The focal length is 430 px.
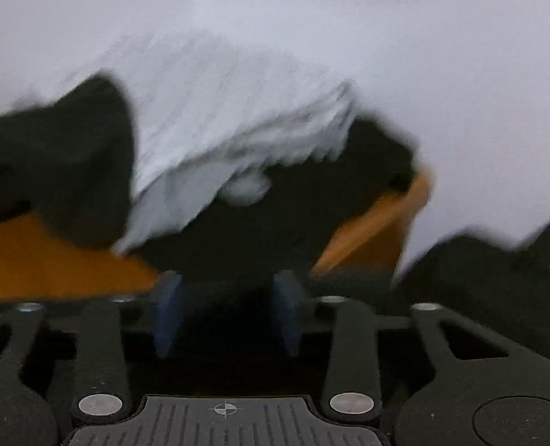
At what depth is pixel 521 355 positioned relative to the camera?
7.2 centimetres

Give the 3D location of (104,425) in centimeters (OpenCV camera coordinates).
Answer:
(-2.5, 3.1, 5.5)

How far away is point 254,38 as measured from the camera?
54.2 centimetres

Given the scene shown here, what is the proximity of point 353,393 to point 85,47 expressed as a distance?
51.7cm

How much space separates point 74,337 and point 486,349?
0.273 ft

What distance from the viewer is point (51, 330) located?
0.249ft

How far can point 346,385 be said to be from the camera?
0.222 feet

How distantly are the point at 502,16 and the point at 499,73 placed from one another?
0.061 m

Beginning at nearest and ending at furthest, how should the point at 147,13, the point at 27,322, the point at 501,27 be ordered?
the point at 27,322 → the point at 501,27 → the point at 147,13

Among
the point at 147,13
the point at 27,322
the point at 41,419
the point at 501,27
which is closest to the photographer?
the point at 41,419

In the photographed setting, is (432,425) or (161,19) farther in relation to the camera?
(161,19)

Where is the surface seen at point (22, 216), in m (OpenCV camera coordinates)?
(-0.233, -0.003, 0.344)

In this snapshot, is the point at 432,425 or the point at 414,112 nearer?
the point at 432,425

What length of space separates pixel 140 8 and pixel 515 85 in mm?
469

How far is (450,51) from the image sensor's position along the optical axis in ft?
1.296

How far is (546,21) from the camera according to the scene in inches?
12.67

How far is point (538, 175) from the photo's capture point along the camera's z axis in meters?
0.396

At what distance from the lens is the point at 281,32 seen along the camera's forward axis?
512 mm

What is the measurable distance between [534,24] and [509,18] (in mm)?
28

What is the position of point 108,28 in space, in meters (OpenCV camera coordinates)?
(-0.208, -0.247, 0.467)

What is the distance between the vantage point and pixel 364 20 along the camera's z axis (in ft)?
1.433

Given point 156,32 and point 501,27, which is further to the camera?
point 156,32

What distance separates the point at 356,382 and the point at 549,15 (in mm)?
425
